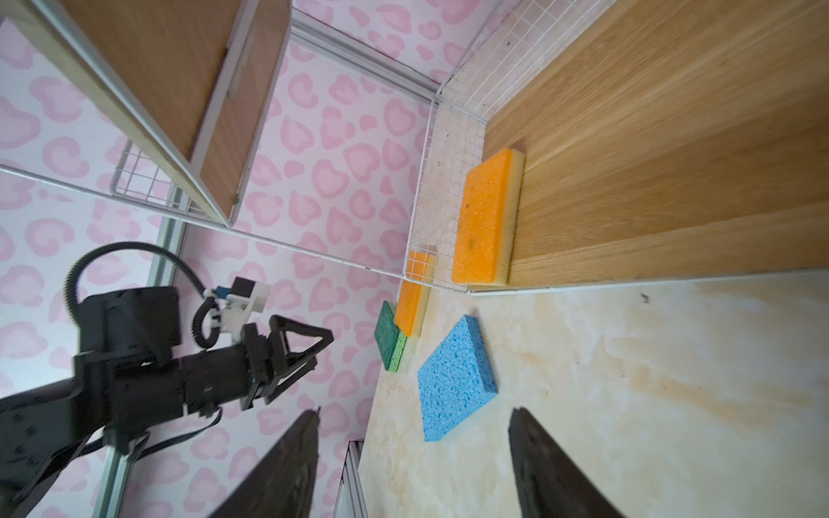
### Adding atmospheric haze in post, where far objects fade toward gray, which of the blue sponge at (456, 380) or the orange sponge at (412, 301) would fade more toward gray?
The orange sponge

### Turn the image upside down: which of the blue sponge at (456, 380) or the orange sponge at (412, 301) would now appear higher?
The blue sponge

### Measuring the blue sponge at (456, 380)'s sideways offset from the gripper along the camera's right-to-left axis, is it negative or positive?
Negative

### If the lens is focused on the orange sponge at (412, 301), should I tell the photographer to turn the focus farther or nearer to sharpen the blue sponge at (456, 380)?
Nearer

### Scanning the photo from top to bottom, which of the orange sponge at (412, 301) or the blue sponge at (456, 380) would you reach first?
The orange sponge

